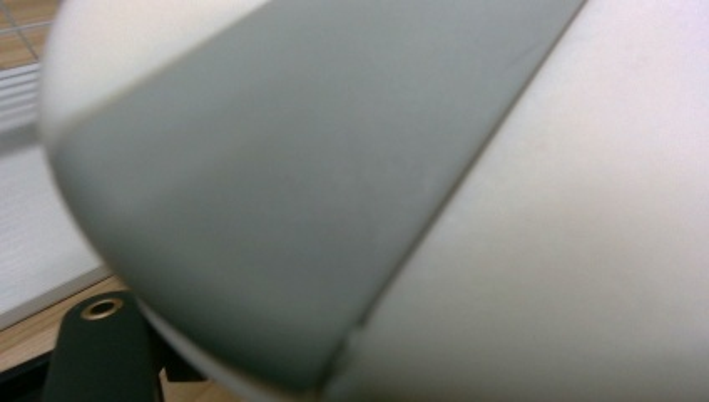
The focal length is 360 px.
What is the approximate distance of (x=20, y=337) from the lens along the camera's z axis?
149 mm

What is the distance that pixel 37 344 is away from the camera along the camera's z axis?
0.148 meters

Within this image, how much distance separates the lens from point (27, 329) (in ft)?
0.495

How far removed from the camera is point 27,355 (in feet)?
0.478

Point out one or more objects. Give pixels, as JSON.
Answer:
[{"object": "cup", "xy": [418, 201]}]

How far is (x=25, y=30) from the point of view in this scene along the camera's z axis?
250 millimetres

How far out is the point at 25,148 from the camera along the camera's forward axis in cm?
18.2

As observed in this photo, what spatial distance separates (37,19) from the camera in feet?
0.847

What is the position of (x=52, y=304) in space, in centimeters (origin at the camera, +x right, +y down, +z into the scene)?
(-12.8, 4.4, 15.3)

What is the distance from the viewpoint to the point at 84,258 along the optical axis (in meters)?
0.155
